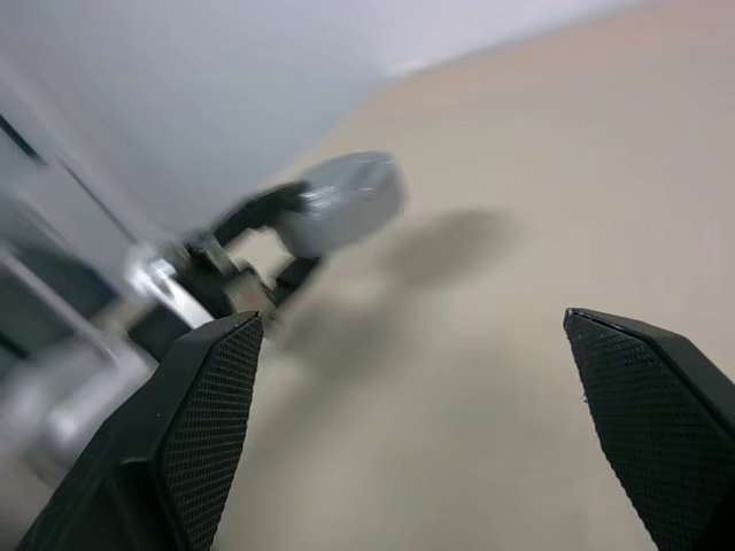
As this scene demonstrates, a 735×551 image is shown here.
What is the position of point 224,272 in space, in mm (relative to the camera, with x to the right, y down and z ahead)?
(-77, -3, 254)

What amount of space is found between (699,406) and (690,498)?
0.047ft

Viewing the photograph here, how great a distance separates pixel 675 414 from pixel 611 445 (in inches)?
0.84

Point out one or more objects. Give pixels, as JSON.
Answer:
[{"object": "lid", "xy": [346, 201]}]

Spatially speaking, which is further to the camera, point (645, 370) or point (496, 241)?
point (496, 241)

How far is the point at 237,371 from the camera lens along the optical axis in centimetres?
8.6

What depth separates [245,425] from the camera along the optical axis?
3.59 inches

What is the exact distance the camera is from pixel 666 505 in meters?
0.070

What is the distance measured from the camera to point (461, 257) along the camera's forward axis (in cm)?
33.8

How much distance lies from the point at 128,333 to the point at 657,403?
0.814 ft

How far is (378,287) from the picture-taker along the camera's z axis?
35.3 centimetres

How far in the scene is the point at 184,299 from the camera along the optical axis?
0.239m

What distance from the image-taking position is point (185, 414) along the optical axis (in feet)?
0.208

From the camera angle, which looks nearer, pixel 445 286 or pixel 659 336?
pixel 659 336

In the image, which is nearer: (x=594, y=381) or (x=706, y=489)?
(x=706, y=489)

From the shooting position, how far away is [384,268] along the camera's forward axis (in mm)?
371

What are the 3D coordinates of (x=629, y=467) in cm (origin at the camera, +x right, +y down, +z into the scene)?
(4.7, 3.3, 8.0)
